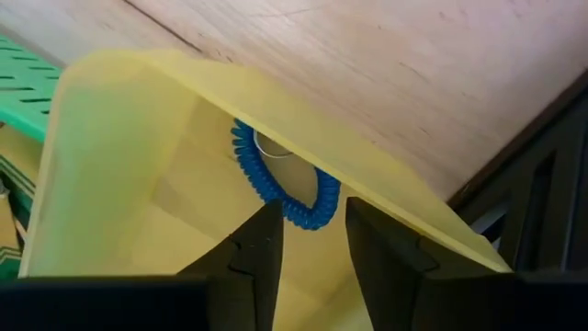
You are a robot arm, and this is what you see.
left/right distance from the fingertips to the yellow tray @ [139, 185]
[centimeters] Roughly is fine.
Relative to the jaws, the side-to-side position of the yellow tray @ [139, 185] is 9 centimeters to the left.
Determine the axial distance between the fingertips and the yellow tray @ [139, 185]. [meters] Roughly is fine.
The axial distance from the jaws to the yellow tray @ [139, 185] is 0.04 meters.
